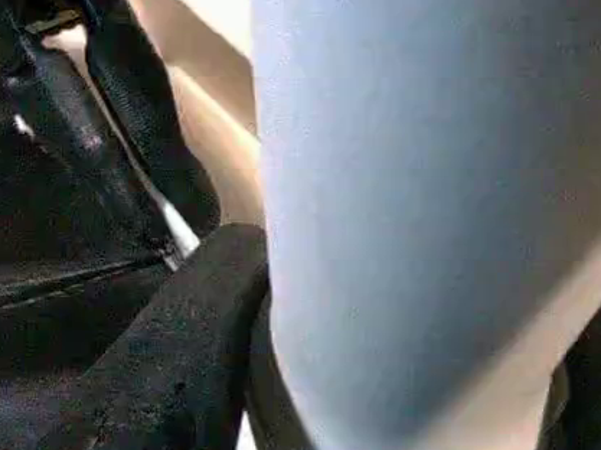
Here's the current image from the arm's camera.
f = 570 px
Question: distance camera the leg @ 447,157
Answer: Roughly 44 mm.

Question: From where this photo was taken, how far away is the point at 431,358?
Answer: Roughly 58 mm.

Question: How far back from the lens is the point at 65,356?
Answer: Roughly 158 mm.

